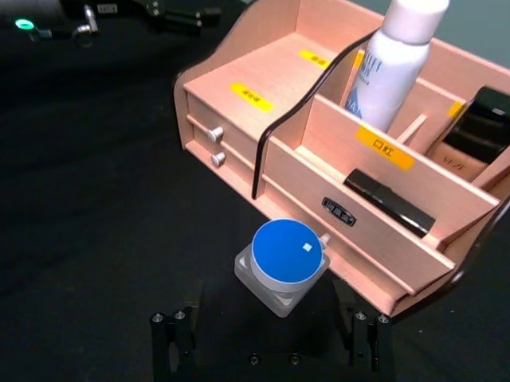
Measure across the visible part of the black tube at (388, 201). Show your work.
True size ≈ 7.6 cm
Endpoints: (349, 175), (429, 229)
Size in the image = √((429 − 349)² + (229 − 175)²) = 97 px
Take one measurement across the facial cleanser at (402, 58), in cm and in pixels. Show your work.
True size ≈ 4.2 cm
Endpoints: (369, 42), (421, 68)
Size in the image = √((421 − 369)² + (68 − 42)²) = 58 px
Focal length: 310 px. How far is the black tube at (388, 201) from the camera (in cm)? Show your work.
Distance from the camera = focal length × true size / size in the image = 310 × 7.6 / 97 = 24.3 cm
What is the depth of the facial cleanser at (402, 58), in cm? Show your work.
Distance from the camera = focal length × true size / size in the image = 310 × 4.2 / 58 = 22.4 cm
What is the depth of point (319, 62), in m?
0.344
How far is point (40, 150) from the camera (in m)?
0.344
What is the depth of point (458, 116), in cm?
23.3
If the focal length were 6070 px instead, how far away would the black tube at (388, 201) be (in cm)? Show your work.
Distance from the camera = focal length × true size / size in the image = 6070 × 7.6 / 97 = 475.6 cm
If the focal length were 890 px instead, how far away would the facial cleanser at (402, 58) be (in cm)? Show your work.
Distance from the camera = focal length × true size / size in the image = 890 × 4.2 / 58 = 64.4 cm
